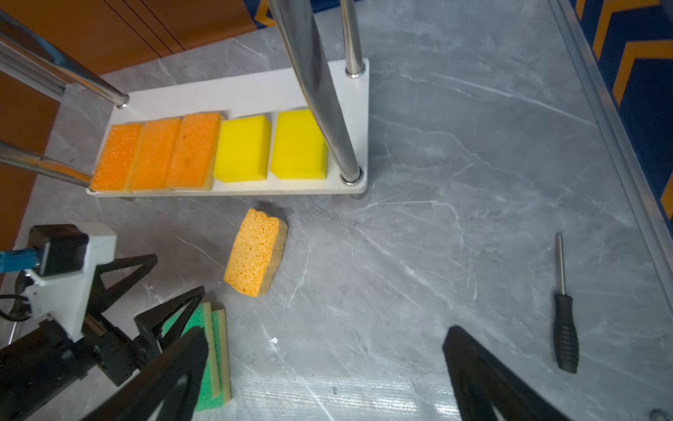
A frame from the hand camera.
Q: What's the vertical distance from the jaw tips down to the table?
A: 0.251 m
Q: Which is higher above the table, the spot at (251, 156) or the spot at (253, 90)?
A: the spot at (251, 156)
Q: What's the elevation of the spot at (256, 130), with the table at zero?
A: 0.092 m
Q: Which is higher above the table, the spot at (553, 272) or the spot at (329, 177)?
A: the spot at (329, 177)
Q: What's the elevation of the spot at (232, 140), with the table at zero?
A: 0.092 m
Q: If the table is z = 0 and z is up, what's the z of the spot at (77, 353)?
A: 0.173 m
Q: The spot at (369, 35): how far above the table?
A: 0.000 m
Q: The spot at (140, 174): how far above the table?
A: 0.085 m
